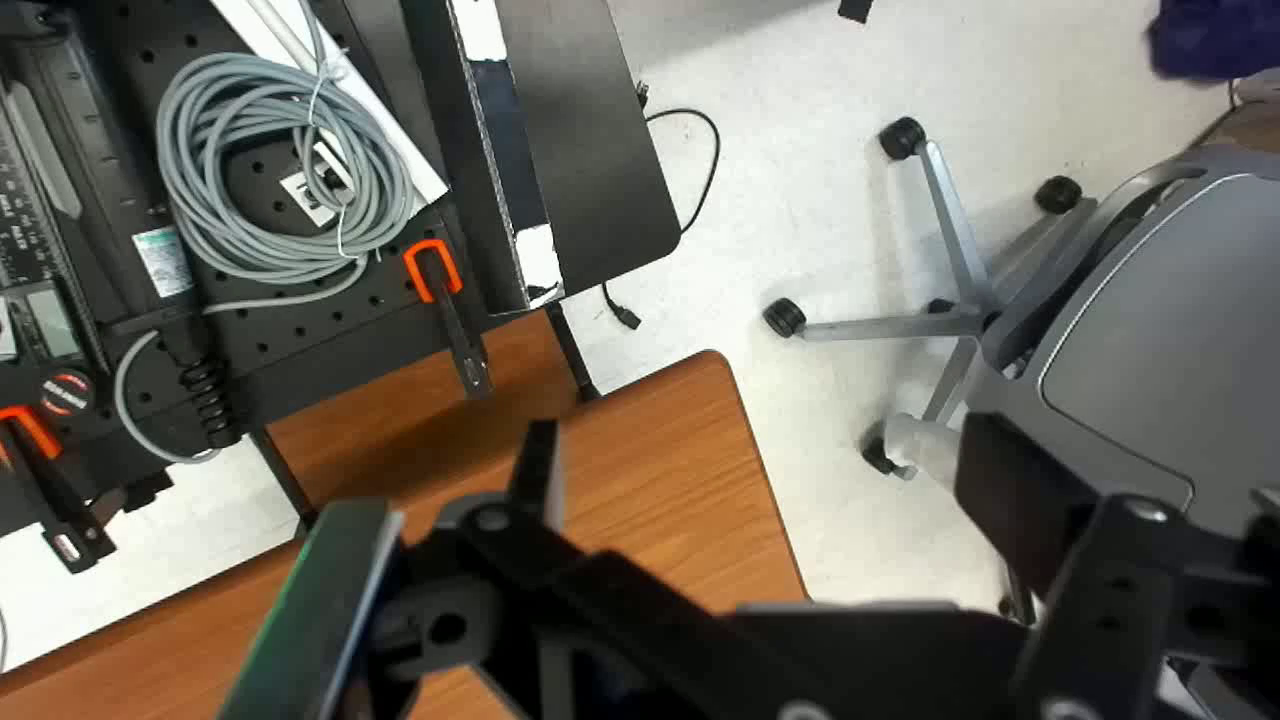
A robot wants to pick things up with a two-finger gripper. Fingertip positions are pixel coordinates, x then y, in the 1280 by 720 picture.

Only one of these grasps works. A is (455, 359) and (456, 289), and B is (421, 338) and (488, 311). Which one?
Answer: B

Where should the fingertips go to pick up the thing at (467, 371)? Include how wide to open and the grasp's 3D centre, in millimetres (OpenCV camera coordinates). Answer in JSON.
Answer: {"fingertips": [[427, 329], [477, 306]], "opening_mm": 37, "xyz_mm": [-130, -31, 506]}

